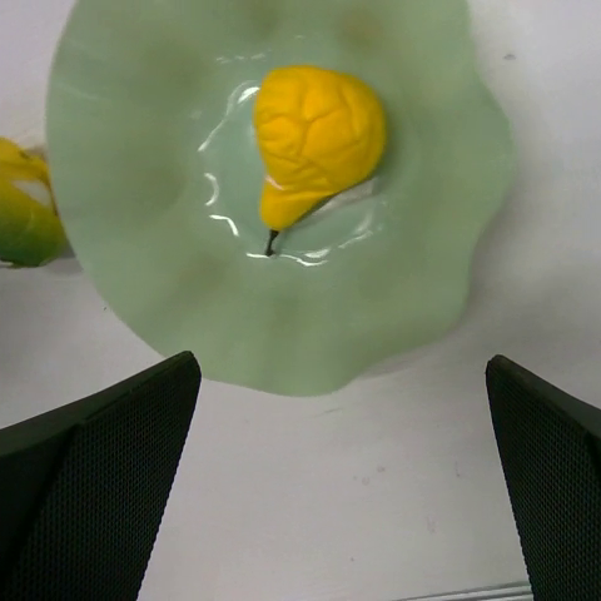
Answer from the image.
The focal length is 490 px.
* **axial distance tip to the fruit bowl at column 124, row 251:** 10.7cm
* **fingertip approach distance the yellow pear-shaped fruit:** 10.9cm
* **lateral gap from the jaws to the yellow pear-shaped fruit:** left by 1.3cm
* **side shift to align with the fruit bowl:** left by 12.3cm
